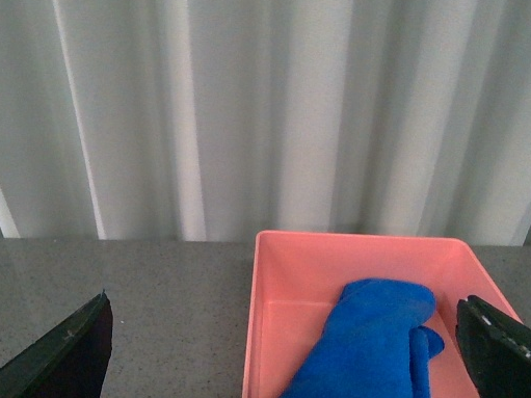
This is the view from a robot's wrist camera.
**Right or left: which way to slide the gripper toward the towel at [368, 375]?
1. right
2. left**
1.

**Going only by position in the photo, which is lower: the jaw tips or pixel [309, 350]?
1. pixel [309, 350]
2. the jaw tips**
1.

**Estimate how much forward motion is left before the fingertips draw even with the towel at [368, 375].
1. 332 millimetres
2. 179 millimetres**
2.

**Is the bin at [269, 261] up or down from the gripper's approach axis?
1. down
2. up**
1.

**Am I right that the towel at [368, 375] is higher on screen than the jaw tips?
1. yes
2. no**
2.

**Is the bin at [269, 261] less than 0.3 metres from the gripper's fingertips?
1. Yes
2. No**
2.

